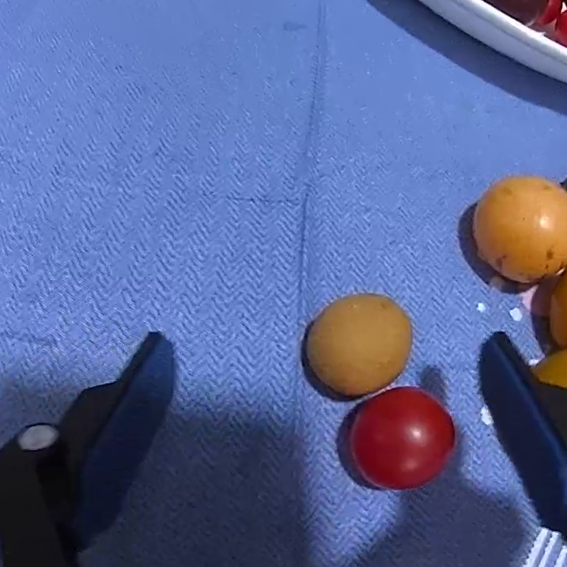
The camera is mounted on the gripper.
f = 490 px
How wide does the tan fruit measure? about 3.0 cm
Can you tell me whether the white oval plate or the red tomato is closer to the camera? the red tomato
If I'm looking through this camera, how far away is the tan fruit? about 12.0 cm
